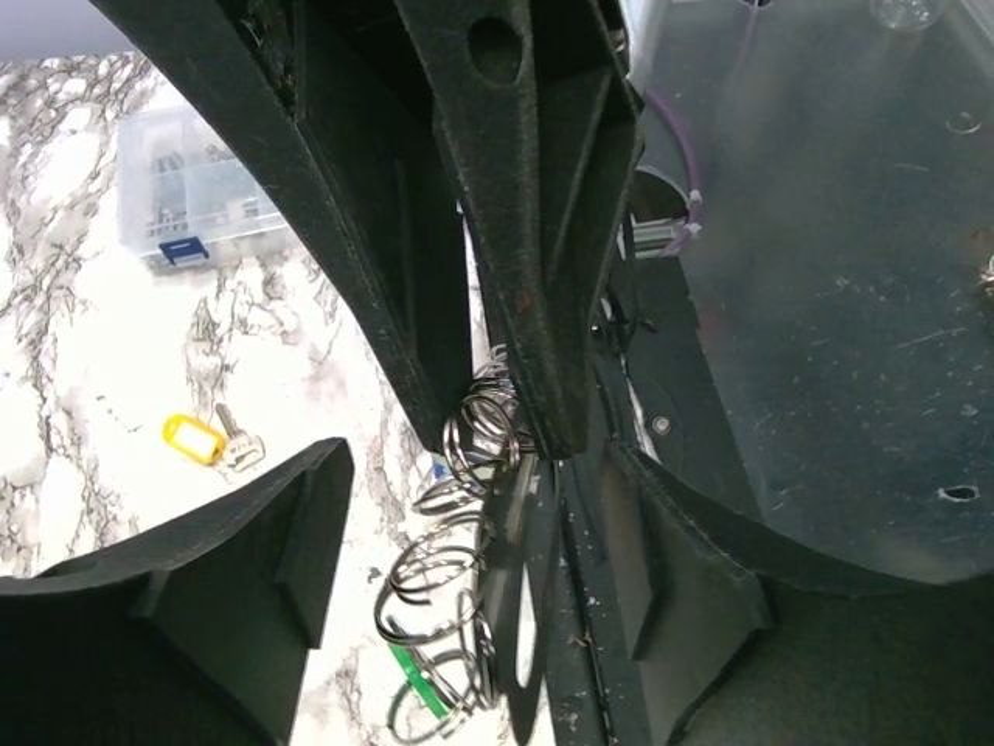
Prompt: From the camera's perspective, is 'to the right of the green key at (417, 673)' a wrong description of where the yellow-tagged key at (204, 443) is?
Response: Yes

Prompt: To make space for a caption beside the yellow-tagged key at (204, 443), away from the green key at (417, 673), should the image be padded on the right or left edge?
Response: Left

